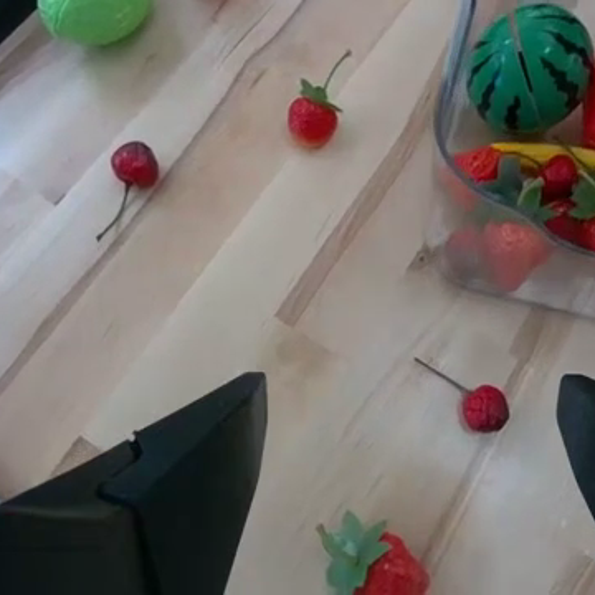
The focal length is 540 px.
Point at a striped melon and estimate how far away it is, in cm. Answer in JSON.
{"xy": [531, 66], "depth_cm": 25.3}
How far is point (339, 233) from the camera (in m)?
0.28
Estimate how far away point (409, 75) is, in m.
0.31
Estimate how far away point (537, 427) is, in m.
0.26
